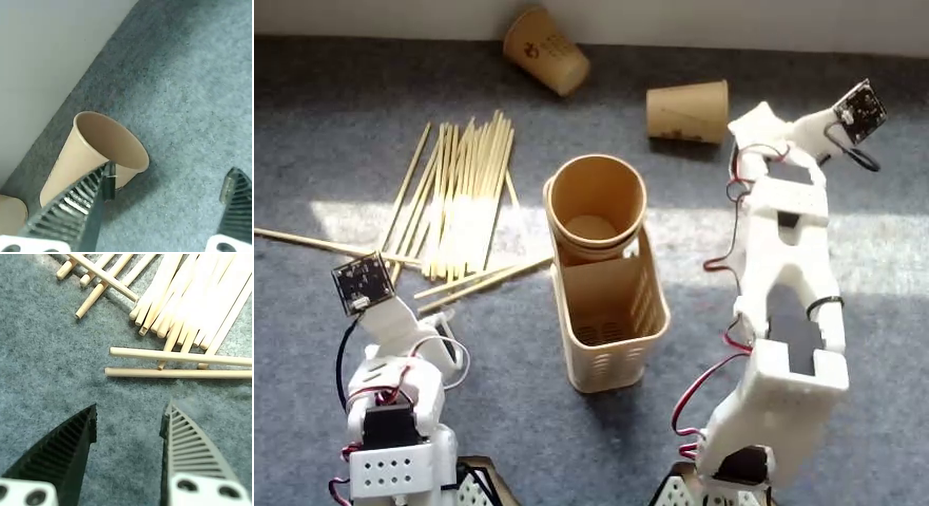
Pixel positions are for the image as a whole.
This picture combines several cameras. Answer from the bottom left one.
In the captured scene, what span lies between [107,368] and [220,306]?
0.10m

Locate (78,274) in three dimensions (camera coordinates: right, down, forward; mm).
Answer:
(-43, -95, 213)

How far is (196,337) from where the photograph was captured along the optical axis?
0.611 feet

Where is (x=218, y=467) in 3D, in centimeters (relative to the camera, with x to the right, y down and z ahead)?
(3.6, 3.4, 9.5)

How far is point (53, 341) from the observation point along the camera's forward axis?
0.656 ft

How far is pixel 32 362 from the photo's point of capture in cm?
19.7

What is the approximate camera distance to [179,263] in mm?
204

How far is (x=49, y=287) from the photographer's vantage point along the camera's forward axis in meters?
0.21

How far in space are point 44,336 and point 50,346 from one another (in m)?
0.01

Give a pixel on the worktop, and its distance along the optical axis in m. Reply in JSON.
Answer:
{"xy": [11, 359], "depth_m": 0.199}

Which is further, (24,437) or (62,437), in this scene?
(24,437)

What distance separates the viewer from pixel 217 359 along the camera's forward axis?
0.584 ft

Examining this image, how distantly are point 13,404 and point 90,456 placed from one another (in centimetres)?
7.7

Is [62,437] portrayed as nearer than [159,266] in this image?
Yes

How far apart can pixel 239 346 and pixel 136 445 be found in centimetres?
11.0

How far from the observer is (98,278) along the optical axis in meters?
0.21

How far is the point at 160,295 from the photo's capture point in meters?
0.19

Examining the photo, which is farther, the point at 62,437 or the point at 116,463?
the point at 116,463
